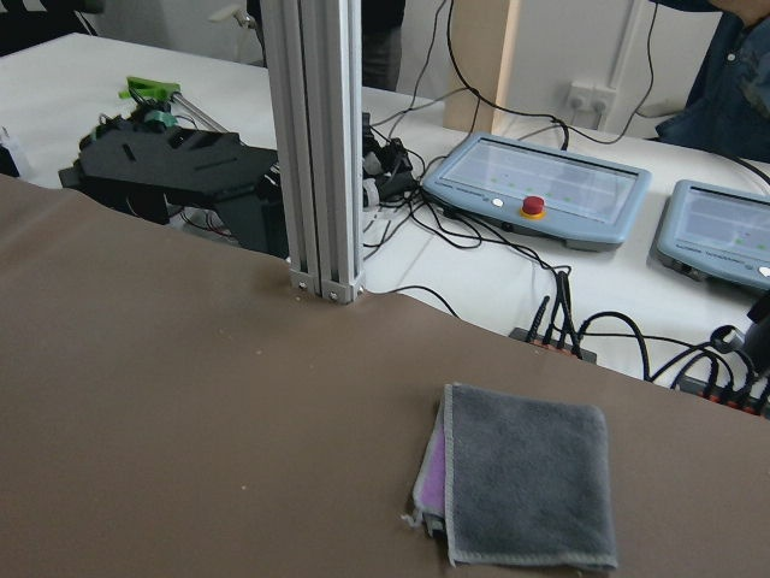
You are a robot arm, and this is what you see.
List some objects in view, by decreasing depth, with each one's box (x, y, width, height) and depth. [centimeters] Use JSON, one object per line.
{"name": "white wall socket", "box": [567, 82, 49, 34], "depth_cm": 213.7}
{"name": "wooden post", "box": [444, 0, 77, 132], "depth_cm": 91.2}
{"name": "black power strip", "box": [509, 328, 88, 37], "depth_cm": 61.6}
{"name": "black power strip", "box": [679, 376, 91, 43], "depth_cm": 56.1}
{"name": "gray folded cloth", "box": [413, 384, 204, 187], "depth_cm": 37.9}
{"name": "aluminum extrusion post", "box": [262, 0, 101, 303], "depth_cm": 37.6}

